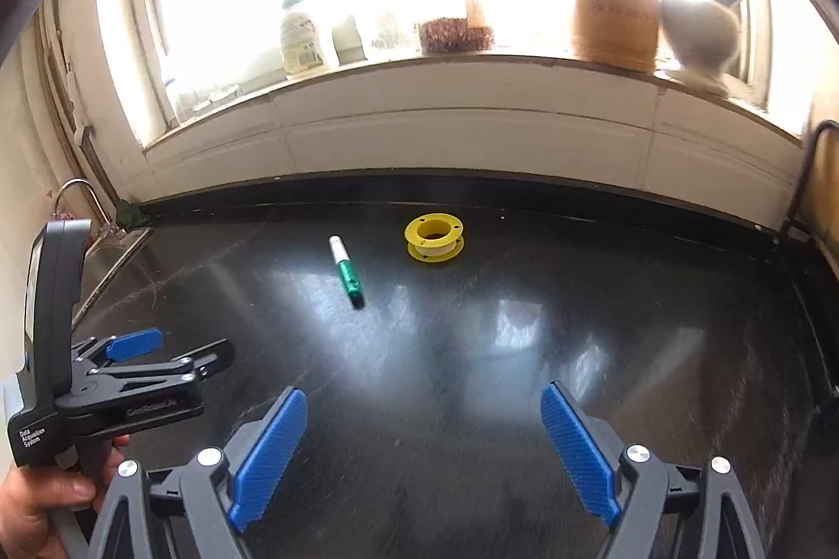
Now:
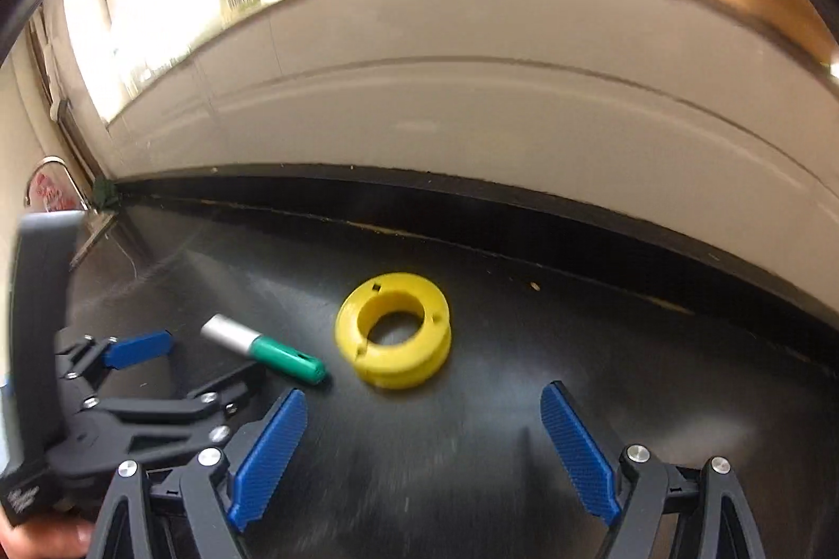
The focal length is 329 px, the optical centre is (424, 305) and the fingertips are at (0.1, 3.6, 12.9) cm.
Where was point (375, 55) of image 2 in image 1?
[419, 105]
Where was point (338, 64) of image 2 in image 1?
[392, 109]
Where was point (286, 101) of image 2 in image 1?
[350, 129]
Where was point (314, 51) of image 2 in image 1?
[375, 100]
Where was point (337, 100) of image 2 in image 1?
[388, 129]
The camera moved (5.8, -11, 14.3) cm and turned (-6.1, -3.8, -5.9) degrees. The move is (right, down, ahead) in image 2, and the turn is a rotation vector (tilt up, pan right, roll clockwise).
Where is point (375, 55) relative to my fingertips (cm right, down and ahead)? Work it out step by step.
Same point in image 1: (419, 105)
Lens distortion: too large to triangulate
Depth ~ 14.3 cm
Right of the camera ~ -2.8 cm
Down from the camera ~ -14.0 cm
Offset = (right, down, depth) - fingertips = (-2.8, -14.0, 14.3) - (0.1, 3.6, 12.9) = (-2.9, -17.6, 1.4) cm
If I closed now, would that point be between the fingertips? no
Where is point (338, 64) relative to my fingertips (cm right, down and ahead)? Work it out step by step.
Same point in image 1: (392, 109)
Lens distortion: too large to triangulate
Depth ~ 15.5 cm
Right of the camera ~ -5.3 cm
Down from the camera ~ -14.7 cm
Offset = (right, down, depth) - fingertips = (-5.3, -14.7, 15.5) - (0.1, 3.6, 12.9) = (-5.4, -18.3, 2.6) cm
If I closed now, would that point be between the fingertips? no
